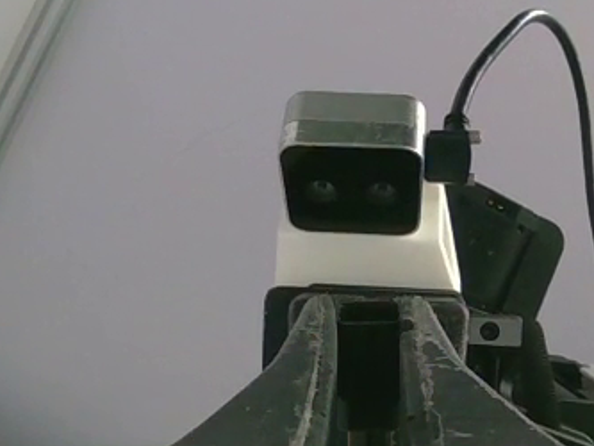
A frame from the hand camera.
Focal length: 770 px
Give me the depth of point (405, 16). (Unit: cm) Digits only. 79.8
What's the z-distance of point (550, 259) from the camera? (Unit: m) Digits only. 0.315
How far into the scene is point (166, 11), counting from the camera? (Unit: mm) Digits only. 874
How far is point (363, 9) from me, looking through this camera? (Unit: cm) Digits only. 81.1
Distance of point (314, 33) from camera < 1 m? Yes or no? Yes
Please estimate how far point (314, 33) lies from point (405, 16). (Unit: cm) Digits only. 9.9
